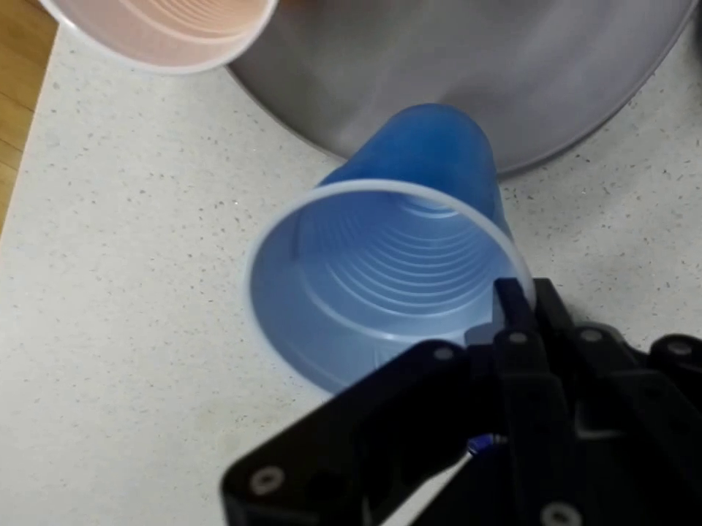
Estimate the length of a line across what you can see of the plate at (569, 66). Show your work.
Real span: about 21.4 cm
Opposite edges: (245, 87), (640, 87)
Span in the image = 640 - 245 = 395 px
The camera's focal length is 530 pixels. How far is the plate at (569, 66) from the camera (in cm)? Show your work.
Distance = focal length * real span / span in the image = 530 * 21.4 / 395 = 28.7 cm
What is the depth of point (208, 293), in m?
0.384
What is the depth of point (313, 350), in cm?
19.0
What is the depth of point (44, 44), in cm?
116.2
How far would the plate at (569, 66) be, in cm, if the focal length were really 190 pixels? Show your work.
Distance = focal length * real span / span in the image = 190 * 21.4 / 395 = 10.3 cm
